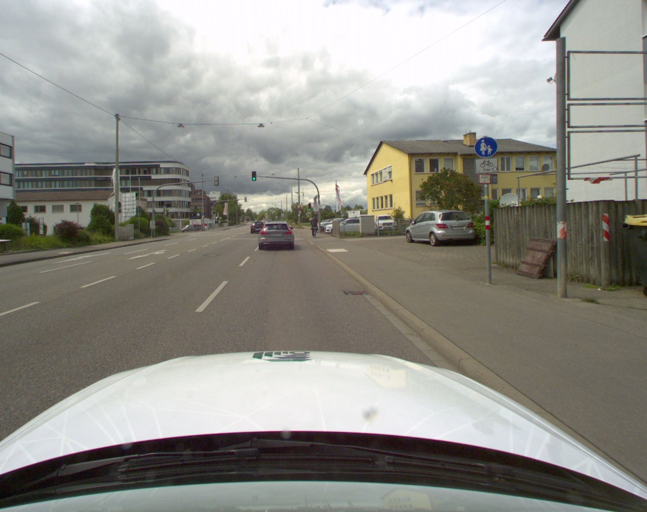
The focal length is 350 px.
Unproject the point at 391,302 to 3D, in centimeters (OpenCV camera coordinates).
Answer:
(110, 76, 634)

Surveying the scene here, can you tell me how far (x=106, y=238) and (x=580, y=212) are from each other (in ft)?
92.7

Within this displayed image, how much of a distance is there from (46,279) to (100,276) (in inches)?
56.7

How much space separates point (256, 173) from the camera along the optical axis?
3536 cm

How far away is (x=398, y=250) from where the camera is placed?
51.1 feet

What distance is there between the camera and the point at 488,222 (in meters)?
7.51

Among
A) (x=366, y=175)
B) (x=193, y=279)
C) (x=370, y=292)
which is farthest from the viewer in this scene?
(x=366, y=175)

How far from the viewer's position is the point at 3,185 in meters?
39.0

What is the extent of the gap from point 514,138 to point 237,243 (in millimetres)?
39062

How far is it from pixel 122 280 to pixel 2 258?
37.9ft

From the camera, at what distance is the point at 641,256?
247 inches

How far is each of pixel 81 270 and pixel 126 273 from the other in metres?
2.41

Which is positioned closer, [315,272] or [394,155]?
[315,272]

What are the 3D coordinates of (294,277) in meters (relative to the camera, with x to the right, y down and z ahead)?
(-0.83, 0.55, 9.48)

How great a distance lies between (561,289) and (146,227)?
34.2 metres

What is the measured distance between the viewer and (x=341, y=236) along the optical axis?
92.5 ft

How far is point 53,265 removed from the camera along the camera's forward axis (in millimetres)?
13177

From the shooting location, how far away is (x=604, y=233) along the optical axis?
278 inches

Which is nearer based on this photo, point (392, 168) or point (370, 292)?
point (370, 292)

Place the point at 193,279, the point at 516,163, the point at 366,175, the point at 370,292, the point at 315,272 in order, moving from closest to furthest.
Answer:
the point at 370,292 → the point at 193,279 → the point at 315,272 → the point at 516,163 → the point at 366,175

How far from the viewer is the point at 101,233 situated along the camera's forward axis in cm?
2573

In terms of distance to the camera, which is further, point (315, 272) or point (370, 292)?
point (315, 272)

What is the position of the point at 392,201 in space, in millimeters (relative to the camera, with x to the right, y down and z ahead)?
(7651, -6274, 41423)
